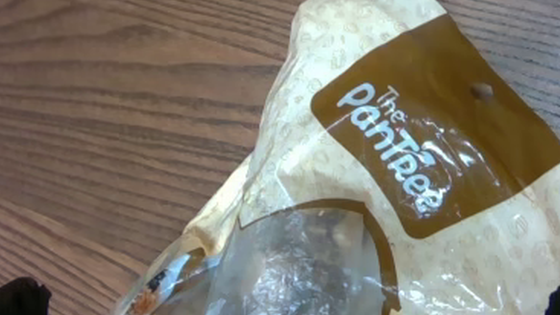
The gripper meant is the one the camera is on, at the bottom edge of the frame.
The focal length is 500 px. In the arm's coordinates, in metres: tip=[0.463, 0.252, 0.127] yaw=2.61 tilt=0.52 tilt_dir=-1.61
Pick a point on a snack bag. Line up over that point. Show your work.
Snack bag: pixel (408, 211)
Where the gripper would land: (373, 229)
Offset right in the picture: about 0.012 m
Offset up in the picture: about 0.006 m
Picture right, in the arm's axes = (cos(yaw), sin(yaw)) = (cos(2.61), sin(2.61)) = (-0.862, 0.507)
Picture up, in the arm's axes = (-sin(yaw), cos(yaw)) = (-0.507, -0.862)
Move = offset right * picture right + offset up * picture up = 0.012 * (-0.862, 0.507) + 0.006 * (-0.507, -0.862) = (-0.013, 0.001) m
Goal = tip + move = (0.463, 0.252) + (-0.013, 0.001) = (0.450, 0.253) m
Distance to move = sqrt((-0.013)^2 + 0.001^2) = 0.013 m
Lined up already (within 0.02 m)? 0.013 < 0.02, so yes
